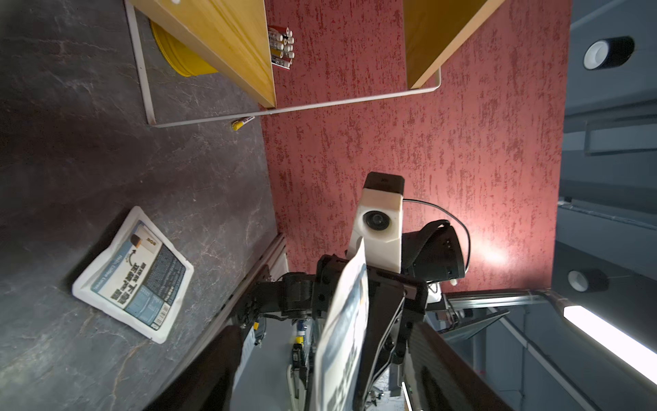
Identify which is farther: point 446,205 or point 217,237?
point 446,205

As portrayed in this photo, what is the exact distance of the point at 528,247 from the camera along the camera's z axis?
79.3cm

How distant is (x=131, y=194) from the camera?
258mm

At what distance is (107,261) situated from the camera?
21.7 cm

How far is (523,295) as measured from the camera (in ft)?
2.621

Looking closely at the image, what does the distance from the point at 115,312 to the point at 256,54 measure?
0.886 ft

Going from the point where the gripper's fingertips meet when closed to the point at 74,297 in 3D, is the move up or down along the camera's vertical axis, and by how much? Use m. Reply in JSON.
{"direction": "down", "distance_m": 0.024}

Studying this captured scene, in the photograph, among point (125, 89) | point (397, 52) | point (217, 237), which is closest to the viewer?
point (125, 89)

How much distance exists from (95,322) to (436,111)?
849mm

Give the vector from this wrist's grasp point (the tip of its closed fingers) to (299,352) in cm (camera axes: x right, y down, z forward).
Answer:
(-9.2, 42.7, 69.8)

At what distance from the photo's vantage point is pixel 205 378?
0.068 m

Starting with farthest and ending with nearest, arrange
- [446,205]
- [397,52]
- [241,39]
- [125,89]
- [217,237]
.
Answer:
1. [446,205]
2. [397,52]
3. [217,237]
4. [125,89]
5. [241,39]

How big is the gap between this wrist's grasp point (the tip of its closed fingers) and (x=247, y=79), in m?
0.196

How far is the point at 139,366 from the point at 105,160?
0.207 meters

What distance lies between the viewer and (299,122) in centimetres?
75.9

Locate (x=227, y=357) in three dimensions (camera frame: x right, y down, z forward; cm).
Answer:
(-3.5, 5.1, 8.2)

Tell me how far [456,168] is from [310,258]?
1.892 feet

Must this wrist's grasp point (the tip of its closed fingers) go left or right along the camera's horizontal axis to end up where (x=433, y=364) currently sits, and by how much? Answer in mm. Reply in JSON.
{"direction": "right", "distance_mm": 35}

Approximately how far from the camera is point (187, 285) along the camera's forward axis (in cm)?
32.3

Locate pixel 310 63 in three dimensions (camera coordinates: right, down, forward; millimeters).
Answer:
(-47, -413, 724)

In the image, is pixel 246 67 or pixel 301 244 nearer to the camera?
pixel 246 67

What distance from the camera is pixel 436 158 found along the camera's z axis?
0.755 meters

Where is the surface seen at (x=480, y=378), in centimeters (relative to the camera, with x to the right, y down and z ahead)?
(4.4, 4.7, 6.6)

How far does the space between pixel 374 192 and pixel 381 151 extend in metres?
0.625

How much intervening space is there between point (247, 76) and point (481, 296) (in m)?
0.960

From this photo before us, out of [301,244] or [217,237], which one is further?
[301,244]

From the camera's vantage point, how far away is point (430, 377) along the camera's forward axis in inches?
3.12
